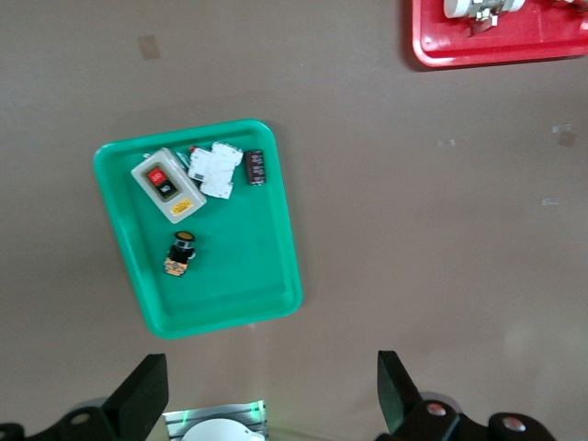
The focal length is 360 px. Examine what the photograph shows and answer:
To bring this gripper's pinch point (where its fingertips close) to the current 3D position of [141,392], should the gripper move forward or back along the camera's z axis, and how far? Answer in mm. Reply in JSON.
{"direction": "back", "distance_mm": 39}

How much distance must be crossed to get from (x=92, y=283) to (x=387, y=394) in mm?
586

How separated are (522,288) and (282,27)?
652 millimetres

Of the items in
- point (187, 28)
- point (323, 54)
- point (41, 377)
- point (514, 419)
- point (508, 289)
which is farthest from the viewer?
point (508, 289)

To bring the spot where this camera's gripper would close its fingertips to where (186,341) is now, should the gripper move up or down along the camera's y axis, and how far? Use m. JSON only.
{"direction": "down", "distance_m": 0.148}

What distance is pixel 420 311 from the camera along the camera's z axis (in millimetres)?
687

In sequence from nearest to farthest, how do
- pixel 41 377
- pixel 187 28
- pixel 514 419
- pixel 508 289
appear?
pixel 514 419
pixel 187 28
pixel 41 377
pixel 508 289

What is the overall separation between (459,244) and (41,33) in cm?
72.7

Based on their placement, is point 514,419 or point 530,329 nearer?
point 514,419

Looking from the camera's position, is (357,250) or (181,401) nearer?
(357,250)

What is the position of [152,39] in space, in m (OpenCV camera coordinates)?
(-0.200, -0.257, 0.489)

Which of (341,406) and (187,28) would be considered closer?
(187,28)

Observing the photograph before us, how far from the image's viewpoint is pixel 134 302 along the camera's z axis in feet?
1.981

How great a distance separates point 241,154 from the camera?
520 millimetres

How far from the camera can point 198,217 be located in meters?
0.572

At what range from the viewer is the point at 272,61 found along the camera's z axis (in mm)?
518

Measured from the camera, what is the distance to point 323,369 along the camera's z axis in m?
0.699

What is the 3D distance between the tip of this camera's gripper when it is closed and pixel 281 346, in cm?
53.2

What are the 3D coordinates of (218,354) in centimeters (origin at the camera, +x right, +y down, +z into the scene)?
(-14.6, 24.0, 65.6)

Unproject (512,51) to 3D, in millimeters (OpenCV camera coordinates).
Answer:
(336, -269, 550)

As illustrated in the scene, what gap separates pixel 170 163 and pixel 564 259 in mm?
748

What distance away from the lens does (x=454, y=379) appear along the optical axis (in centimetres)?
75.2

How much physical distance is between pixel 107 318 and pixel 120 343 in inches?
2.08

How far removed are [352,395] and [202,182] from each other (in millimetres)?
525

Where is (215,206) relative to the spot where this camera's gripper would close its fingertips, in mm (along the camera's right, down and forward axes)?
(-120, -91, 405)

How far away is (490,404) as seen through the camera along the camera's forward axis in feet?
2.586

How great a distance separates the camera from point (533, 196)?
0.643 meters
